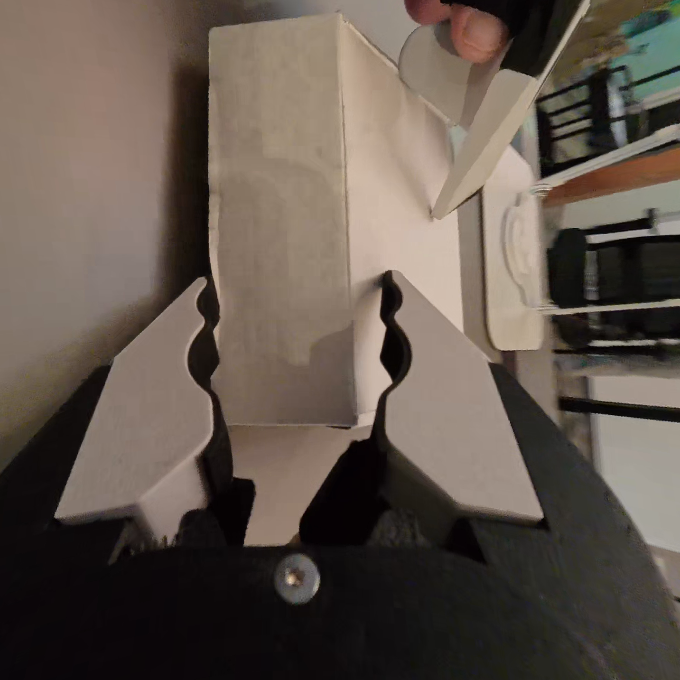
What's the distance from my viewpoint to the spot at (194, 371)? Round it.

9 centimeters

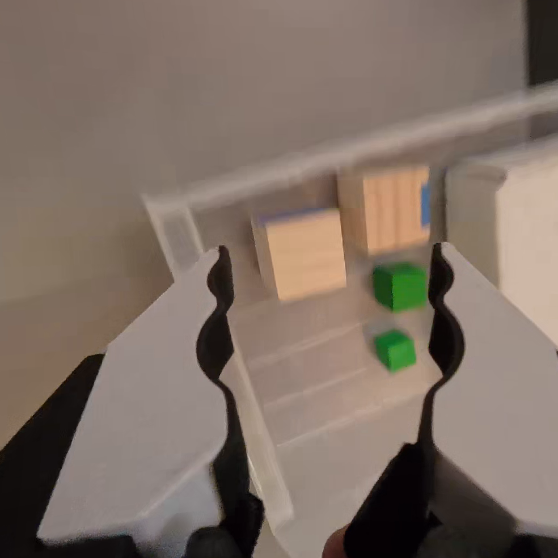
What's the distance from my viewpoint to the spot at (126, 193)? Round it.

24 centimeters

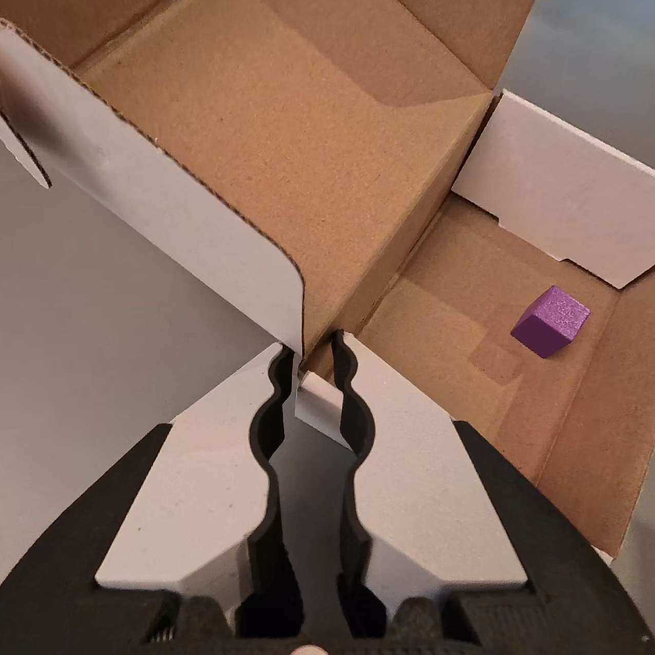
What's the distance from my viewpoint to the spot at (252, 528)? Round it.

7 centimeters

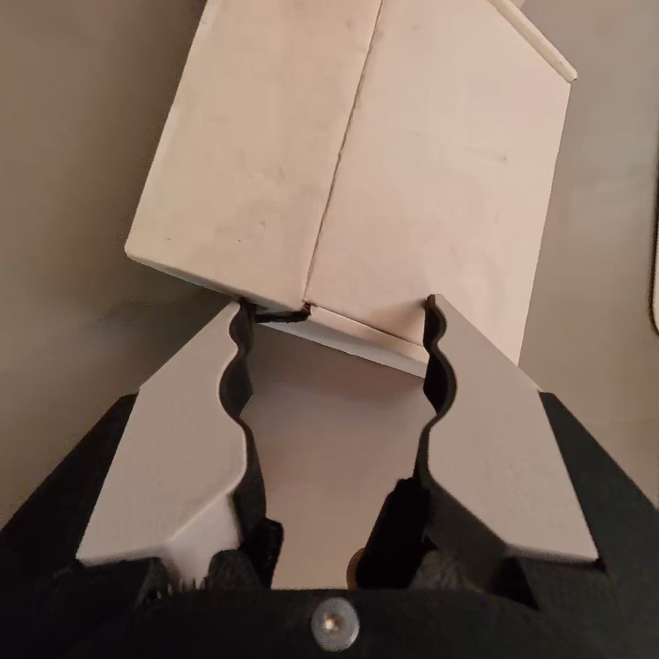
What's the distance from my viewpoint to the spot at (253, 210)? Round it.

13 centimeters

